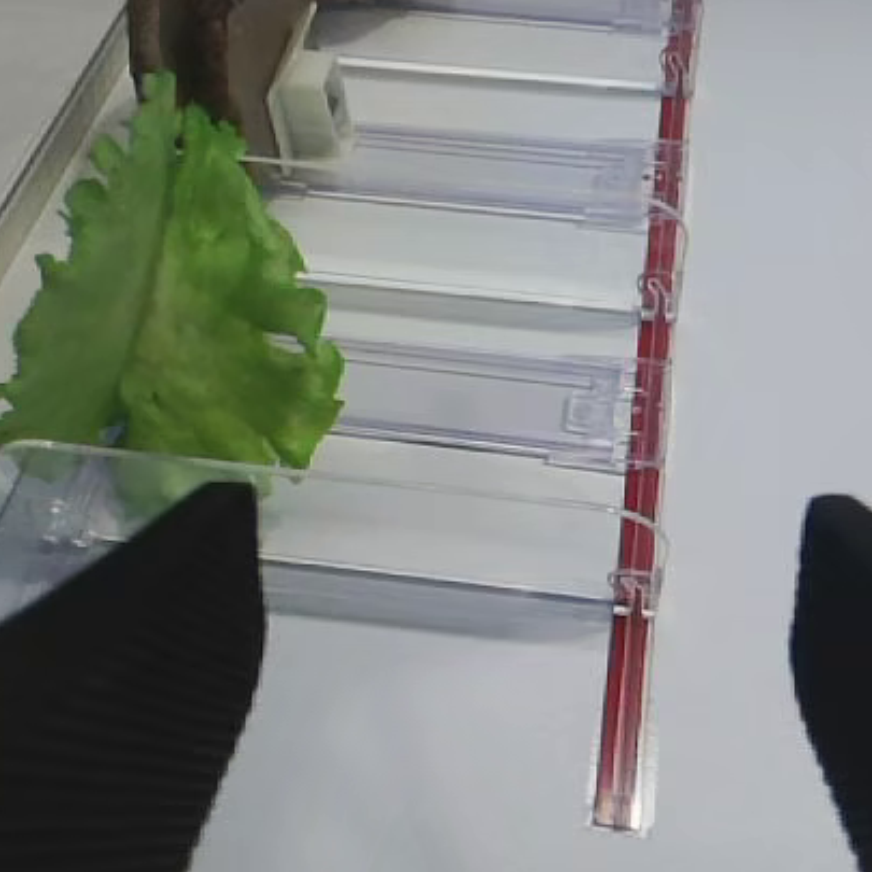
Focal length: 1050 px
lateral move to align with the green lettuce leaf @ <175, 313>: Left: 0.098 m.
approach-axis distance from the gripper tips to the green lettuce leaf @ <175, 313>: 0.161 m.
